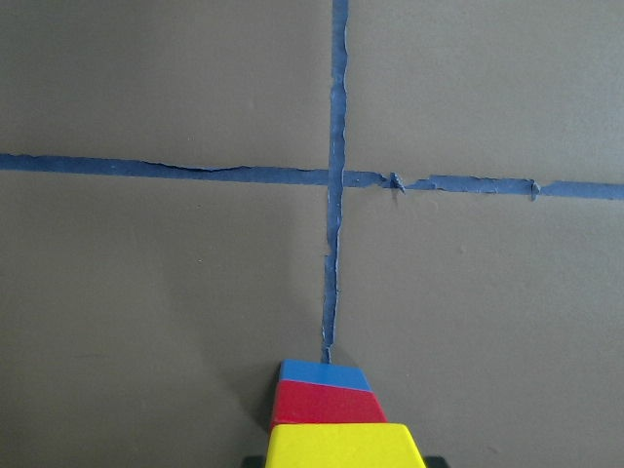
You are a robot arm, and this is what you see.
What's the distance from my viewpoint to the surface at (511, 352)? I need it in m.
The surface at (511, 352) sits about 0.284 m away.
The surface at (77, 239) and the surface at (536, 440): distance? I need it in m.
The distance is about 0.309 m.
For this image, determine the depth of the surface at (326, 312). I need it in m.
I'd say 0.278 m.
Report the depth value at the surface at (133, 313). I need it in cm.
Estimated at 27.3 cm.
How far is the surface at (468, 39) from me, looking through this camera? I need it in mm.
Estimated at 285 mm.
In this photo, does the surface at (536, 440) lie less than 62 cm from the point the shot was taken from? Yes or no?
yes
